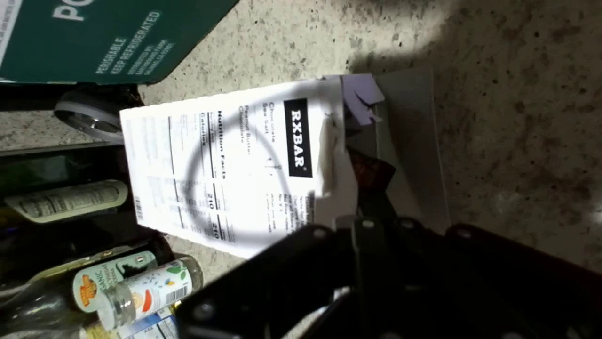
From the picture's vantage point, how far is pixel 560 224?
177 millimetres

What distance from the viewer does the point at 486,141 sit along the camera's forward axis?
0.192 metres

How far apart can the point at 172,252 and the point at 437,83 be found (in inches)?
15.54

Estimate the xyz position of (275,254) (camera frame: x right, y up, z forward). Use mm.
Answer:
(-9, -26, 109)

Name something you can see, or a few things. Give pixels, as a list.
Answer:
- dark red-brown packet (372,172)

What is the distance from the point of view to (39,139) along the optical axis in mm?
464

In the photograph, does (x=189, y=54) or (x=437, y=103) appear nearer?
(x=437, y=103)

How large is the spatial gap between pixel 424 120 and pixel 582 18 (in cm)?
8.5

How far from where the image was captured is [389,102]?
0.732 feet

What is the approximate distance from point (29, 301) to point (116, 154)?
0.636 ft

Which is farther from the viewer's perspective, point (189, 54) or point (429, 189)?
point (189, 54)

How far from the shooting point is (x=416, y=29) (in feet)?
0.681

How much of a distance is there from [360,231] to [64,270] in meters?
0.374

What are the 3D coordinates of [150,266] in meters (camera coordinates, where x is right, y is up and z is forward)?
(-0.195, -0.123, 0.438)

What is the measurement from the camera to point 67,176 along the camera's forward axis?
41.8 cm

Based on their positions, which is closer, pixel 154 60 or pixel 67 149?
pixel 154 60

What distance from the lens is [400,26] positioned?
0.213 m

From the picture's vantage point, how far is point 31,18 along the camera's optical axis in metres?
0.232
